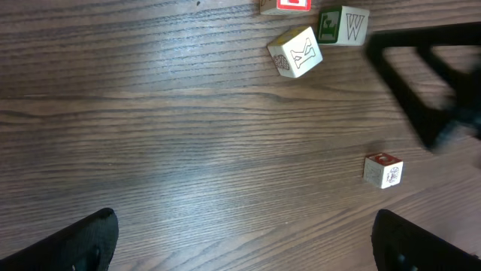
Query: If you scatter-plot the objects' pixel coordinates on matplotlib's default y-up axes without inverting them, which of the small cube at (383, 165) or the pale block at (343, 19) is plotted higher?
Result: the small cube
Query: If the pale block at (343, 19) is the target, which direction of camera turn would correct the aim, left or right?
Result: right
